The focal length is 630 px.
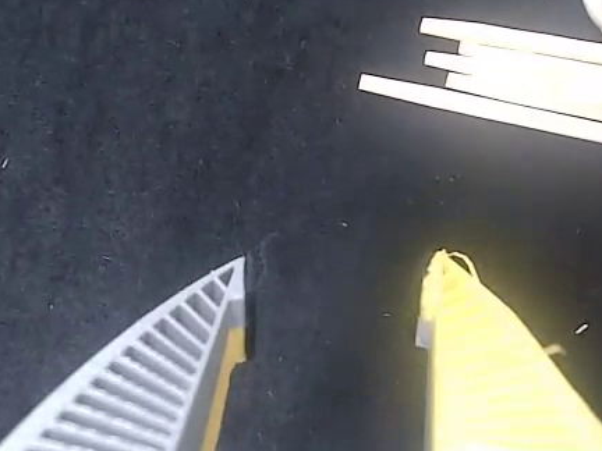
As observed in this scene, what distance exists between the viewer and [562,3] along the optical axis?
0.181m

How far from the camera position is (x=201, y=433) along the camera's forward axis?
0.325 feet

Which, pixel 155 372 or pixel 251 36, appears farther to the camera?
pixel 251 36

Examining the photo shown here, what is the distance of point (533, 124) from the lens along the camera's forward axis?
183mm

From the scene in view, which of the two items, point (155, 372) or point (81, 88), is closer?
point (155, 372)

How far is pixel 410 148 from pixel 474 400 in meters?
0.103

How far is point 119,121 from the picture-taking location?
18.6 centimetres

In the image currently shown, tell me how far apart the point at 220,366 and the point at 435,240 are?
94 millimetres

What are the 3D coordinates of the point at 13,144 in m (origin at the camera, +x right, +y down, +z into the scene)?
(-0.084, -0.024, 0.187)

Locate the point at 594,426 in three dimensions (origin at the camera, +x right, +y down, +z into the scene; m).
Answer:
(0.040, 0.027, 0.087)

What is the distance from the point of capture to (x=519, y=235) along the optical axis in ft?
0.610

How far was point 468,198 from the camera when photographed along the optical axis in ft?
0.608

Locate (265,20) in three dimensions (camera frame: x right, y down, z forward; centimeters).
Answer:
(-1.0, -6.0, 18.3)

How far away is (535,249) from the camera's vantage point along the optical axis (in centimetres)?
18.6

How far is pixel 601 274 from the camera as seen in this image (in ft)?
0.612

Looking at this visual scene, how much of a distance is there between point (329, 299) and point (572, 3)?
0.112 m

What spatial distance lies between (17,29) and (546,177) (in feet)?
0.527

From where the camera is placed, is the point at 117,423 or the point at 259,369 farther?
the point at 259,369

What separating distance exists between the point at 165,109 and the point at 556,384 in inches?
5.21

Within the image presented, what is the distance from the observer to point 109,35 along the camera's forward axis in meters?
0.184
